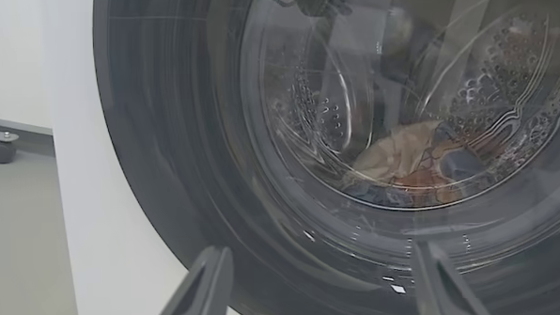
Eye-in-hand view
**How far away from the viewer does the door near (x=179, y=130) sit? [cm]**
32.1

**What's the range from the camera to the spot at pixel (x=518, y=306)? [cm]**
35.5

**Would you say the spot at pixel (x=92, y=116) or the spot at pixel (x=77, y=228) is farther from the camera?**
spot at pixel (x=77, y=228)

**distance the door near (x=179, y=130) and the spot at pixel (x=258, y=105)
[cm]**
5.7

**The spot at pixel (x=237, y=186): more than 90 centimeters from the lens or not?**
no

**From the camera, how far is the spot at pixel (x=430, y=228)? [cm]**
36.6

